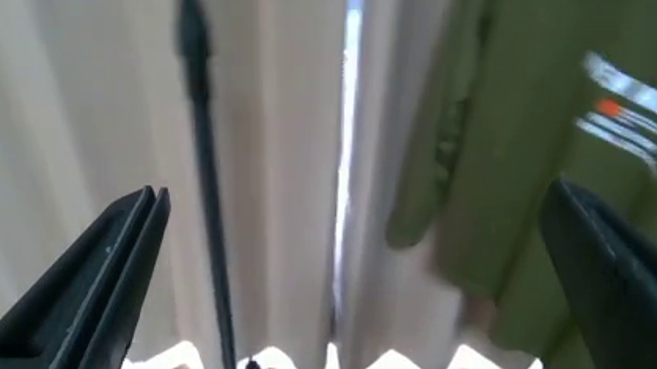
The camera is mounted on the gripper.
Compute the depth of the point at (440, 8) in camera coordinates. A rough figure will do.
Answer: About 63 cm
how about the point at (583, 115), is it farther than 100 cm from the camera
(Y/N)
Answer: N
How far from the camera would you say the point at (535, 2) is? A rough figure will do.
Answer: About 53 cm
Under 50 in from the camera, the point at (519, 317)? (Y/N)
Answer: Y
